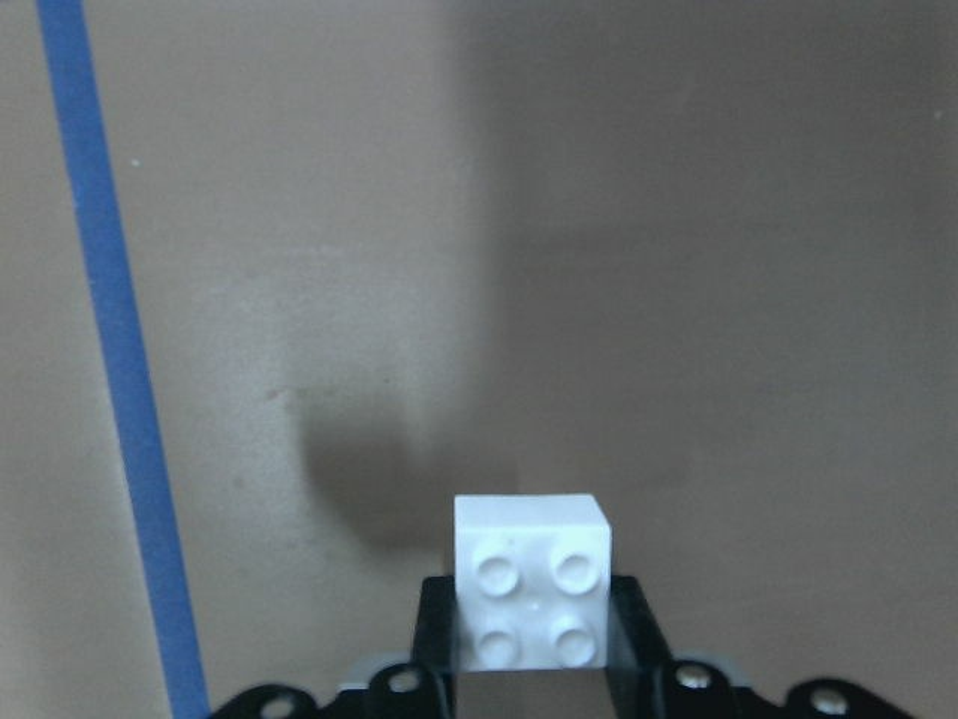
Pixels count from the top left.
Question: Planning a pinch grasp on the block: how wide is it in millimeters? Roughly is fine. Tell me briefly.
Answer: Just about 32 mm.

